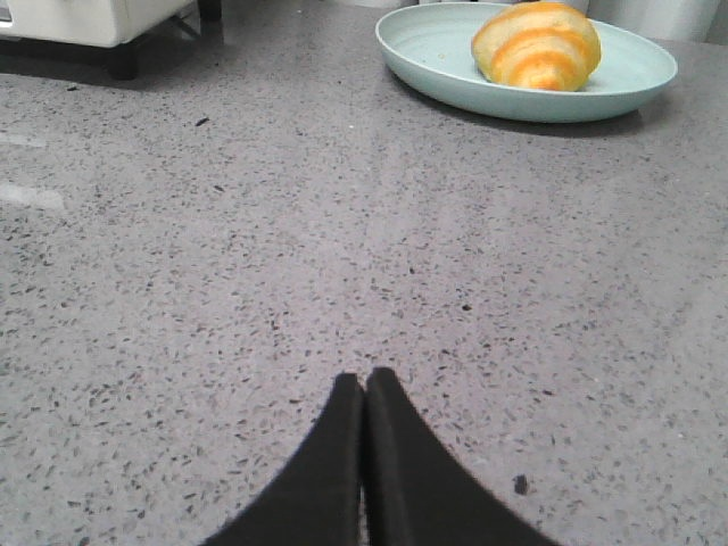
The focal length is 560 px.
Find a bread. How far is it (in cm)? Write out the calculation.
Pixel: (537, 44)
Opposite edges: (471, 43), (599, 48)
Apparent size = √((599 − 471)² + (48 − 43)²) = 128 px
True size ≈ 8.3 cm
Distance = focal length × true size ÷ apparent size = 560 × 8.3 ÷ 128 = 36.3 cm
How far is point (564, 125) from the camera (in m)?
0.343
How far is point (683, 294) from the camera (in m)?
0.220
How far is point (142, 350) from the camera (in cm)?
17.8
